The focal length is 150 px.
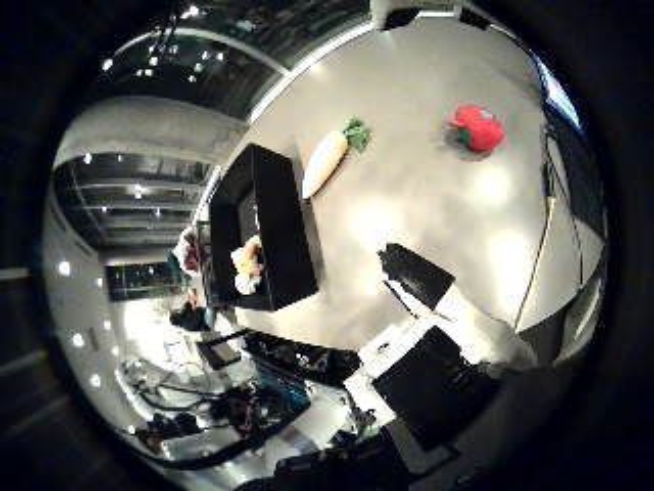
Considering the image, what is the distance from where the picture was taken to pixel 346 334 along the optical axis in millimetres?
328

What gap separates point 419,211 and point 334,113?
338mm

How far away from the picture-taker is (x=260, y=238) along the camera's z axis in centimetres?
27.8

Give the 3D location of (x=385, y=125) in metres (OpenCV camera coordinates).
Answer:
(0.128, -0.246, 0.263)

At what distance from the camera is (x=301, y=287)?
1.089 ft

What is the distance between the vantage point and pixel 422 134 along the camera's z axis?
0.730 ft

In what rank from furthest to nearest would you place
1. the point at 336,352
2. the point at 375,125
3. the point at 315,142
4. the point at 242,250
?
the point at 336,352 > the point at 242,250 > the point at 315,142 > the point at 375,125

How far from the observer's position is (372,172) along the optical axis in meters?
0.288

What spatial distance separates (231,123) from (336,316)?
1.999 m

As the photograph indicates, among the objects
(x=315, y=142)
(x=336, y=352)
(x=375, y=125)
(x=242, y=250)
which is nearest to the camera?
(x=375, y=125)

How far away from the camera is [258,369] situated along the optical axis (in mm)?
501

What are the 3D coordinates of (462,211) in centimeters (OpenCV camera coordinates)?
(22.6, -5.0, 19.5)

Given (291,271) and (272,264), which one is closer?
(272,264)

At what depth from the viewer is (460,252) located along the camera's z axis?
19.9 cm

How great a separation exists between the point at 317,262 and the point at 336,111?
405 mm

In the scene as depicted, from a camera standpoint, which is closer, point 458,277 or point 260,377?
point 458,277

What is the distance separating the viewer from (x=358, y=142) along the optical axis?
0.284m

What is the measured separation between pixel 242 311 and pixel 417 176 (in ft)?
2.798

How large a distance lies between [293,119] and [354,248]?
47.6 cm

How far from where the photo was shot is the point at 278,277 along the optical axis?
29.0cm

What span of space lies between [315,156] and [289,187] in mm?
118

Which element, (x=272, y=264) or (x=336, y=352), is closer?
(x=272, y=264)

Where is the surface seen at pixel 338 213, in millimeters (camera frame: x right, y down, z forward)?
(30, -63, 339)
